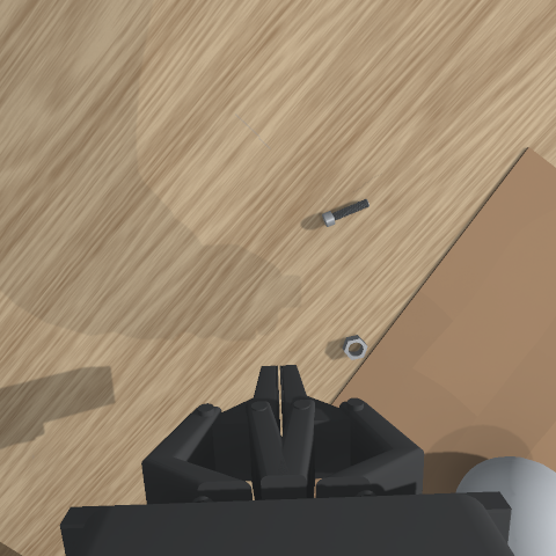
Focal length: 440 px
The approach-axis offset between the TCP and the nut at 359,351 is 5 centimeters.
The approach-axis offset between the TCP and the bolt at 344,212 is 4 centimeters.
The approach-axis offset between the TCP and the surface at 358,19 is 5 centimeters.
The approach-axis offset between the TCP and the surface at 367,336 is 5 centimeters.
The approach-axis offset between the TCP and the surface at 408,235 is 5 centimeters.
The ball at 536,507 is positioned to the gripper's right.
